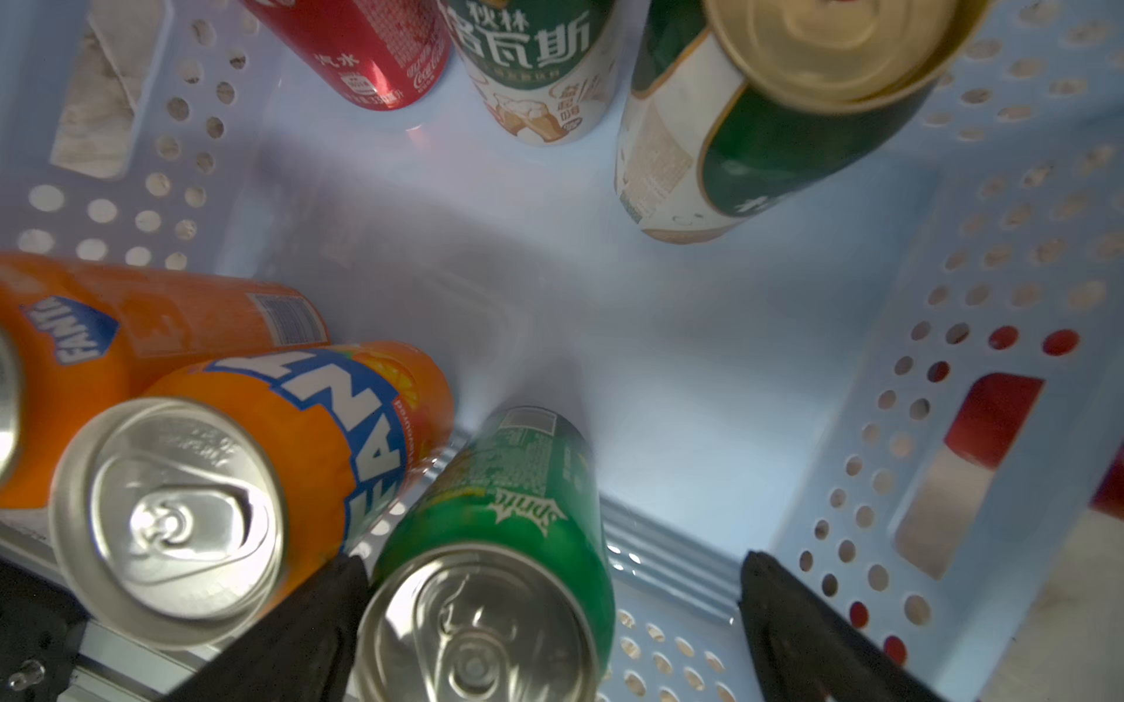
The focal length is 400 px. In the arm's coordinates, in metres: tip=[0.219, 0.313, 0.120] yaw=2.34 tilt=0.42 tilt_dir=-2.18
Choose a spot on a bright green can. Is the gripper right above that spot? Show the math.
Bright green can: pixel (492, 517)
Going straight down, the gripper lands at: (556, 574)
Gap right in the picture ≈ -0.013 m
Gap up in the picture ≈ 0.017 m
Picture right, in the arm's axes = (cos(yaw), sin(yaw)) = (cos(2.34), sin(2.34)) = (-0.696, 0.718)
Picture up, in the arm's axes = (-sin(yaw), cos(yaw)) = (-0.718, -0.696)
Move = gap right × picture right + gap up × picture up = -0.013 × (-0.696, 0.718) + 0.017 × (-0.718, -0.696) = (-0.003, -0.021) m
Goal = tip + move = (0.219, 0.313) + (-0.003, -0.021) = (0.216, 0.292) m
Length of the move = √((-0.003)² + (-0.021)²) = 0.021 m
Lined up (within 0.02 m)? 0.021 ≥ 0.02, so no
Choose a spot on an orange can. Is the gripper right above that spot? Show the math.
Orange can: pixel (273, 439)
Going straight down, the gripper lands at: (556, 574)
Gap right in the picture ≈ -0.063 m
Gap up in the picture ≈ 0.032 m
Picture right, in the arm's axes = (cos(yaw), sin(yaw)) = (cos(2.34), sin(2.34)) = (-0.696, 0.718)
Picture up, in the arm's axes = (-sin(yaw), cos(yaw)) = (-0.718, -0.696)
Move = gap right × picture right + gap up × picture up = -0.063 × (-0.696, 0.718) + 0.032 × (-0.718, -0.696) = (0.021, -0.068) m
Goal = tip + move = (0.219, 0.313) + (0.021, -0.068) = (0.240, 0.245) m
Length of the move = √(0.021² + (-0.068)²) = 0.071 m
Lined up (within 0.02 m)? 0.071 ≥ 0.02, so no
